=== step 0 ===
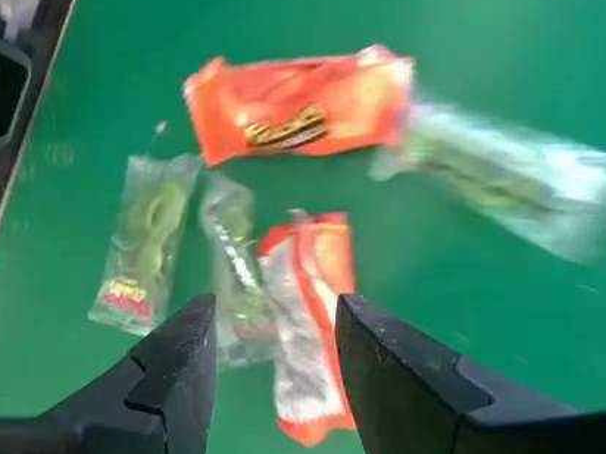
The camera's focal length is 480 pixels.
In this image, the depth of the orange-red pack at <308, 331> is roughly 6.5 inches.
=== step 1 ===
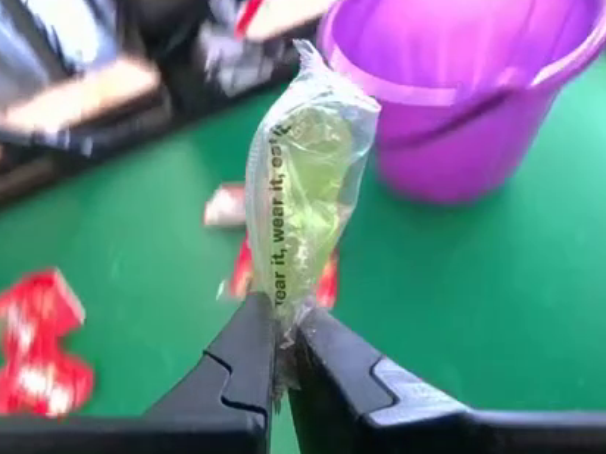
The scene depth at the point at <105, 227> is 17.6 inches.
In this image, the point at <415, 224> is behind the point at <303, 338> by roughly 11.9 inches.
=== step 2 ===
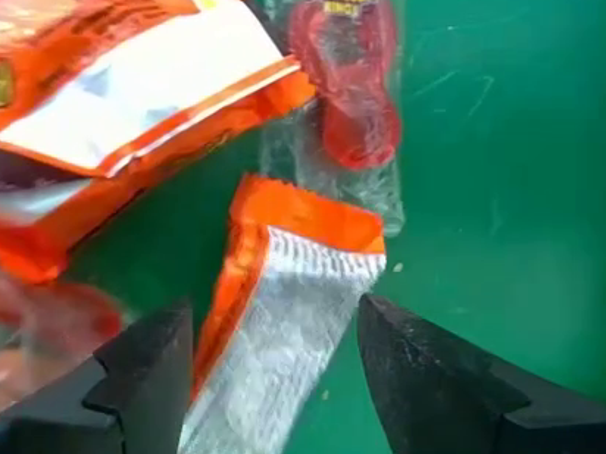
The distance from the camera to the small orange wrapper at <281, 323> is 4.4 inches.
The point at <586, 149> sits 6.0 inches from the camera.
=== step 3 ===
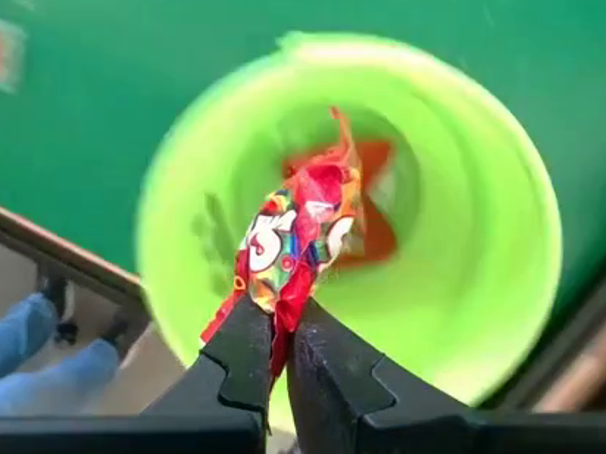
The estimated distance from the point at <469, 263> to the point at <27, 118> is 10.0 inches.
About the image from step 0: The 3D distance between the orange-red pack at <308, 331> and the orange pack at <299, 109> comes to 3.1 inches.
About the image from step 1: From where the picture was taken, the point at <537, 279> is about 13.6 inches away.
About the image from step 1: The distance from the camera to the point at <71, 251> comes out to 17.2 inches.
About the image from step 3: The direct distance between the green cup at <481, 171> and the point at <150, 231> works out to 5.2 inches.
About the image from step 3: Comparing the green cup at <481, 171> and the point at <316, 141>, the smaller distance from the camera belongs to the green cup at <481, 171>.
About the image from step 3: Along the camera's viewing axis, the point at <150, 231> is 6.6 inches out.
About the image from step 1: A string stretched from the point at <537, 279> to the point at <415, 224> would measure 3.6 inches.
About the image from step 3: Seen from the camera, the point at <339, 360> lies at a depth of 2.9 inches.
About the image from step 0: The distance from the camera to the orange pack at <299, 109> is 7.0 inches.
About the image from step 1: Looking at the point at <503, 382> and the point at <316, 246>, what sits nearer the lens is the point at <316, 246>.
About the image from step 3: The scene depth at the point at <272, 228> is 4.0 inches.
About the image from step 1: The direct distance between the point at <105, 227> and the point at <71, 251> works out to 1.6 inches.
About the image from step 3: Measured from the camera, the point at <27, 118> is 10.5 inches away.
